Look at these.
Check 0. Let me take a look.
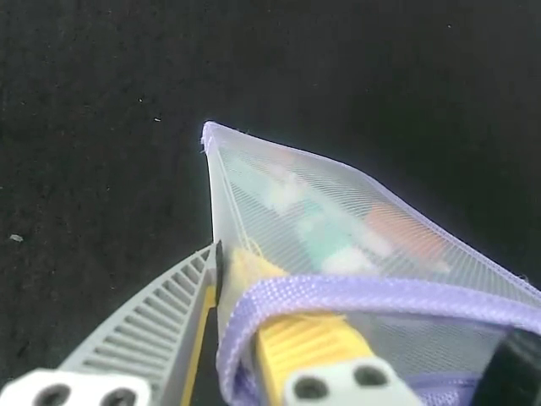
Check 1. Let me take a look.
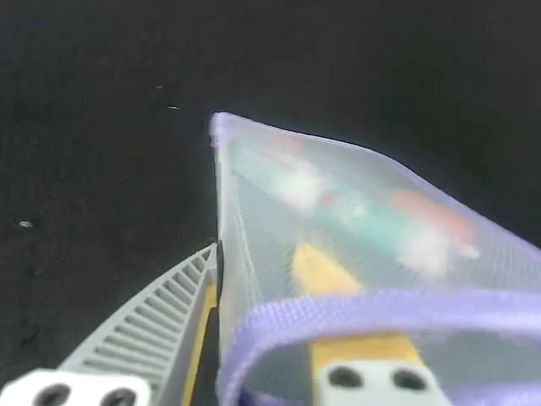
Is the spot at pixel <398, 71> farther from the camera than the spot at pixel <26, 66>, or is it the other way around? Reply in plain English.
The spot at pixel <398, 71> is further away.
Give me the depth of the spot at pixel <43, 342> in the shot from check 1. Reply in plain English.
Maybe 25.3 cm.
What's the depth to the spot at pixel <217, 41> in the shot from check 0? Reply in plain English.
The depth is 27.9 cm.
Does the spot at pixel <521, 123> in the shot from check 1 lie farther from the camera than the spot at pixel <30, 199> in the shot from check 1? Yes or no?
Yes
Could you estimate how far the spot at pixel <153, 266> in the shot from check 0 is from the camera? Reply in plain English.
27.0 cm, roughly.
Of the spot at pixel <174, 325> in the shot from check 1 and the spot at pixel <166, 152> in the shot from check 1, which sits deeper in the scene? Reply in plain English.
That would be the spot at pixel <166, 152> in the shot from check 1.
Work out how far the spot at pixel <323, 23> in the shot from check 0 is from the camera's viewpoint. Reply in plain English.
About 29.1 cm from the camera.
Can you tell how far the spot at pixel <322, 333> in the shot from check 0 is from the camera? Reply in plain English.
8.6 cm.
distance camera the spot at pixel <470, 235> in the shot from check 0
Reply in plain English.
Around 31.3 cm.
